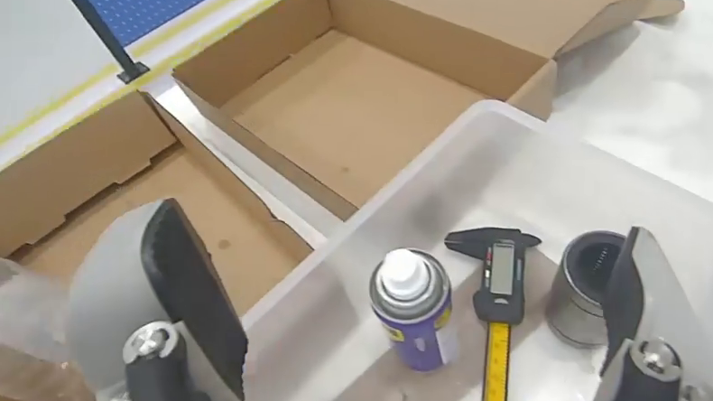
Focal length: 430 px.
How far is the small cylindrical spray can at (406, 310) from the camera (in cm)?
22.3
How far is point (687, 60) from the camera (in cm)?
44.1
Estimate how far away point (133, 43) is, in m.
2.12
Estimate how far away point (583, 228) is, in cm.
32.4
